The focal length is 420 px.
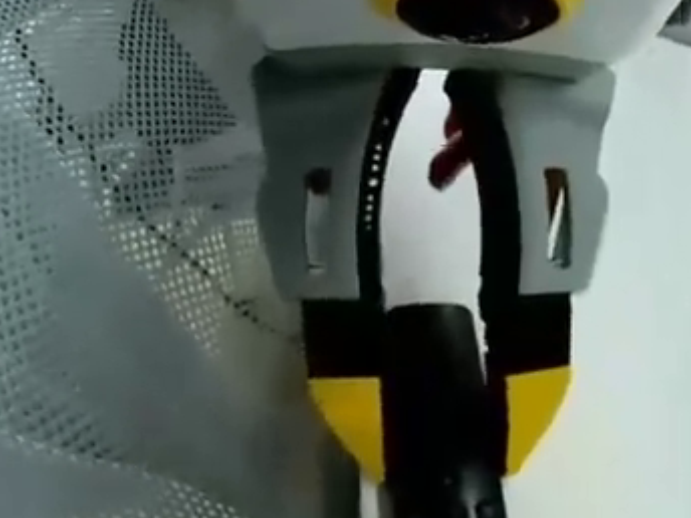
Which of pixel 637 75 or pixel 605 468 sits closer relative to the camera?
pixel 605 468

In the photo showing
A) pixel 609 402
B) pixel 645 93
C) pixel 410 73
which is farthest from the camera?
pixel 645 93

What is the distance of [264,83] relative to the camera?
99 mm

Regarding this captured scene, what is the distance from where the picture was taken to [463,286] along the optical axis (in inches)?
7.65

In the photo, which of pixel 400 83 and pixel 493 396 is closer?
pixel 400 83

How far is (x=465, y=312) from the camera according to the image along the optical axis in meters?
0.164

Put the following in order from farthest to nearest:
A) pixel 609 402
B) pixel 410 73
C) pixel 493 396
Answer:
pixel 609 402 → pixel 493 396 → pixel 410 73

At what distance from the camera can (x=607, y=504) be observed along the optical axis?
0.116 m

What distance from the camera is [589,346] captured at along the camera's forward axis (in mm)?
163

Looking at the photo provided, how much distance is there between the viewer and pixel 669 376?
14.5 cm

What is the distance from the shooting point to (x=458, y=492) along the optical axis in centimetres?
11.6

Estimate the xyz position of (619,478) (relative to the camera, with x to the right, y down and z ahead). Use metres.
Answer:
(0.103, 0.083, 0.121)

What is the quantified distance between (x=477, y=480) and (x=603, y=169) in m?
0.232

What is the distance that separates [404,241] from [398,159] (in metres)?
0.075

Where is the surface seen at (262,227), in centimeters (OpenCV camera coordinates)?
(-2.2, -0.9, 11.2)

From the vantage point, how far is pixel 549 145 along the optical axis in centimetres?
9.9

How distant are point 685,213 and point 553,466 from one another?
0.205 metres

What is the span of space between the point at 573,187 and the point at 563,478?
10.7 cm

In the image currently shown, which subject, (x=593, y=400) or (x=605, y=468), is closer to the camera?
(x=605, y=468)

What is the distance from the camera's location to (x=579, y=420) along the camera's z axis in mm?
141

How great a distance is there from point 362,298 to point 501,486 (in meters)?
0.080

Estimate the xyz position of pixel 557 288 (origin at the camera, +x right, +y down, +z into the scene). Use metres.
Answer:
(0.058, 0.007, 0.107)

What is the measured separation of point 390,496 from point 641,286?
0.165 meters
